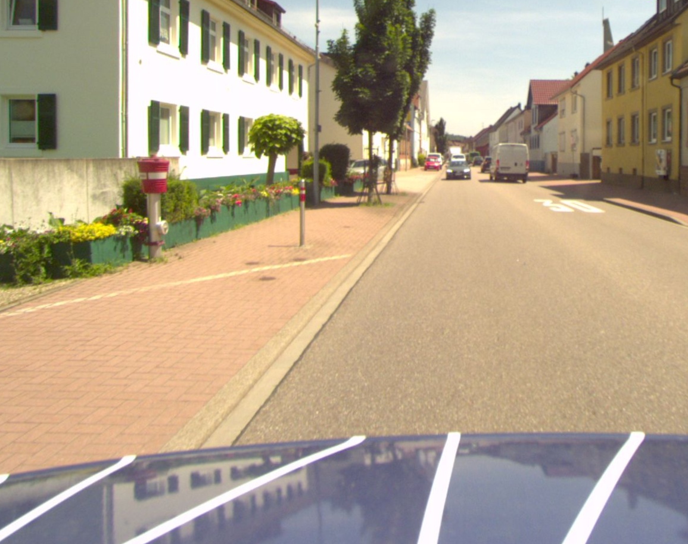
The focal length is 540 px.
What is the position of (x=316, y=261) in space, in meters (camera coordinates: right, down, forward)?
(-0.34, -0.20, 8.79)

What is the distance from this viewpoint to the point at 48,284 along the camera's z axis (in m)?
7.34

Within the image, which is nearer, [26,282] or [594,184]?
[26,282]

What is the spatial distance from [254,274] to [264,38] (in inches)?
811

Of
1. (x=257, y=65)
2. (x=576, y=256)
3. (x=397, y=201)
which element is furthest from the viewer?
(x=257, y=65)

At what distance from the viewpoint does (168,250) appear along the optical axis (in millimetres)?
8873

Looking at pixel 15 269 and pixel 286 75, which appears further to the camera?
pixel 286 75

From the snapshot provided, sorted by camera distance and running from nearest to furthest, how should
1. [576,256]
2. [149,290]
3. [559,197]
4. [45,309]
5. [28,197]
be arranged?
[45,309] → [149,290] → [576,256] → [28,197] → [559,197]

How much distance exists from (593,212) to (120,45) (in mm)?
14358

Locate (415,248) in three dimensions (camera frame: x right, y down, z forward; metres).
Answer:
(1.35, -0.43, 9.90)

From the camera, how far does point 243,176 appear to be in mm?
24210

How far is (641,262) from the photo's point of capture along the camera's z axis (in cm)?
792

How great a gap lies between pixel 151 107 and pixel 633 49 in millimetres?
19799

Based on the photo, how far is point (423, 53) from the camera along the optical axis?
19.0m

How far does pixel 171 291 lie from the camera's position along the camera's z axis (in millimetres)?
7131

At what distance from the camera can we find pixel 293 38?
3139cm

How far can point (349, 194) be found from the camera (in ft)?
69.3

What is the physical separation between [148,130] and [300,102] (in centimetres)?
1499

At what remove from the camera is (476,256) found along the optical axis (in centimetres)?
885

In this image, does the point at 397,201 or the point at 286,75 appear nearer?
the point at 397,201

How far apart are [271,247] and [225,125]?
13.6 metres

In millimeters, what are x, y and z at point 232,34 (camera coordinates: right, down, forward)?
(-4447, -9620, 22010)

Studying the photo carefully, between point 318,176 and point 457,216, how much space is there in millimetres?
4114
